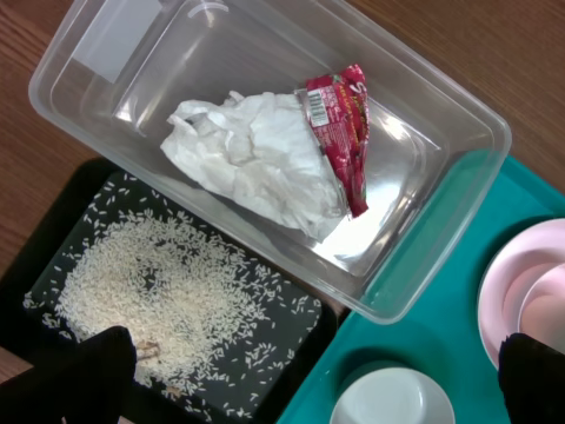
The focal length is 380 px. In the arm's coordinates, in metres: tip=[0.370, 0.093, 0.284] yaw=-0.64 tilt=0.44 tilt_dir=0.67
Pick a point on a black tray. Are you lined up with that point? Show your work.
Black tray: pixel (15, 330)
Spot straight below the gripper: (284, 237)
Offset right in the picture ≈ -0.253 m
Offset up in the picture ≈ -0.087 m
Picture right, in the arm's axes = (cos(yaw), sin(yaw)) = (cos(-0.64), sin(-0.64)) = (0.802, -0.597)
Picture up, in the arm's axes = (-sin(yaw), cos(yaw)) = (0.597, 0.802)
Move = offset right * picture right + offset up * picture up = -0.253 * (0.802, -0.597) + (-0.087) * (0.597, 0.802) = (-0.255, 0.081) m
New position = tip + move = (0.370, 0.093) + (-0.255, 0.081) = (0.115, 0.174) m
Length of the move = sqrt((-0.255)^2 + 0.081^2) = 0.268 m
Lined up (within 0.02 m)? 0.268 >= 0.02, so no
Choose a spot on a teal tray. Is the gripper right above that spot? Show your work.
Teal tray: pixel (431, 340)
Spot straight below the gripper: (284, 237)
Offset right in the picture ≈ 0.153 m
Offset up in the picture ≈ -0.110 m
Picture right, in the arm's axes = (cos(yaw), sin(yaw)) = (cos(-0.64), sin(-0.64)) = (0.802, -0.597)
Picture up, in the arm's axes = (-sin(yaw), cos(yaw)) = (0.597, 0.802)
Move = offset right * picture right + offset up * picture up = 0.153 * (0.802, -0.597) + (-0.110) * (0.597, 0.802) = (0.057, -0.180) m
New position = tip + move = (0.370, 0.093) + (0.057, -0.180) = (0.427, -0.087) m
Length of the move = sqrt(0.057^2 + (-0.180)^2) = 0.189 m
Lined up (within 0.02 m)? 0.189 >= 0.02, so no
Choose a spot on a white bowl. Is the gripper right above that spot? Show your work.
White bowl: pixel (394, 396)
Spot straight below the gripper: (284, 237)
Offset right in the picture ≈ 0.114 m
Offset up in the picture ≈ -0.167 m
Picture right, in the arm's axes = (cos(yaw), sin(yaw)) = (cos(-0.64), sin(-0.64)) = (0.802, -0.597)
Picture up, in the arm's axes = (-sin(yaw), cos(yaw)) = (0.597, 0.802)
Move = offset right * picture right + offset up * picture up = 0.114 * (0.802, -0.597) + (-0.167) * (0.597, 0.802) = (-0.008, -0.202) m
New position = tip + move = (0.370, 0.093) + (-0.008, -0.202) = (0.362, -0.109) m
Length of the move = sqrt((-0.008)^2 + (-0.202)^2) = 0.202 m
Lined up (within 0.02 m)? 0.202 >= 0.02, so no
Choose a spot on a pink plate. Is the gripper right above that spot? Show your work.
Pink plate: pixel (562, 240)
Spot straight below the gripper: (284, 237)
Offset right in the picture ≈ 0.289 m
Offset up in the picture ≈ -0.004 m
Picture right, in the arm's axes = (cos(yaw), sin(yaw)) = (cos(-0.64), sin(-0.64)) = (0.802, -0.597)
Picture up, in the arm's axes = (-sin(yaw), cos(yaw)) = (0.597, 0.802)
Move = offset right * picture right + offset up * picture up = 0.289 * (0.802, -0.597) + (-0.004) * (0.597, 0.802) = (0.229, -0.176) m
New position = tip + move = (0.370, 0.093) + (0.229, -0.176) = (0.599, -0.083) m
Length of the move = sqrt(0.229^2 + (-0.176)^2) = 0.289 m
Lined up (within 0.02 m)? 0.289 >= 0.02, so no
